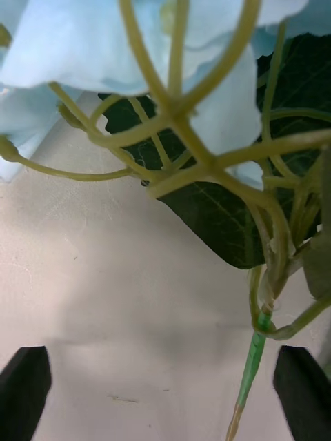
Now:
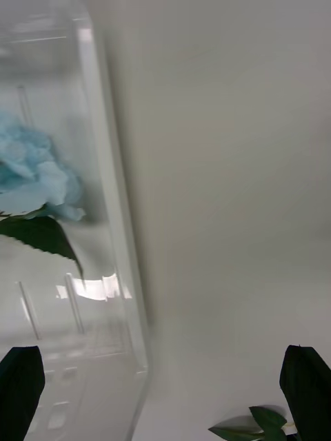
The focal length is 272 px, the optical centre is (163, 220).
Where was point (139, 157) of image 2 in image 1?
out of view
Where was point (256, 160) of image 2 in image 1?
out of view
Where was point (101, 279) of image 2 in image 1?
out of view
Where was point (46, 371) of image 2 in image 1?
out of view
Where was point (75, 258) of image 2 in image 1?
out of view
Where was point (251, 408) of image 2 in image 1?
out of view
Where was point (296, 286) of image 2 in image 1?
[147, 208]
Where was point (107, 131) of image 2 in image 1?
out of view
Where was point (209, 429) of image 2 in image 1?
out of view
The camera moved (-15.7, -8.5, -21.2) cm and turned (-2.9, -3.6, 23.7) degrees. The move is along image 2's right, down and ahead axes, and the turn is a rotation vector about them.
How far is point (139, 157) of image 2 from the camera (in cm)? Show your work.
In image 1: out of view, so can't triangulate
Estimated depth ≈ 25.8 cm
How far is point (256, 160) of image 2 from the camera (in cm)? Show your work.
In image 1: out of view, so can't triangulate
Estimated depth ≈ 26.7 cm
